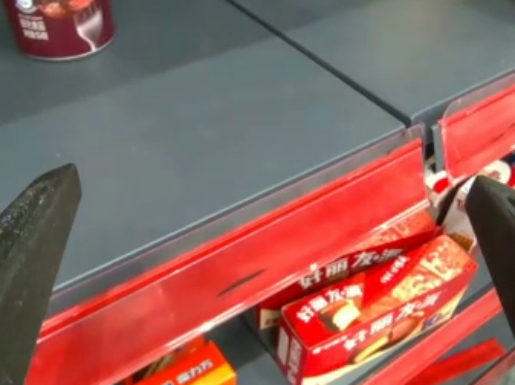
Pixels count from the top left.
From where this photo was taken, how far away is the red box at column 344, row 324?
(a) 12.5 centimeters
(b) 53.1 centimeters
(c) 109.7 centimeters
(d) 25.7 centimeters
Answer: (b)
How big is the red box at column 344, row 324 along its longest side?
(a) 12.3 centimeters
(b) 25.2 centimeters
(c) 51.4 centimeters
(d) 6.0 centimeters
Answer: (b)
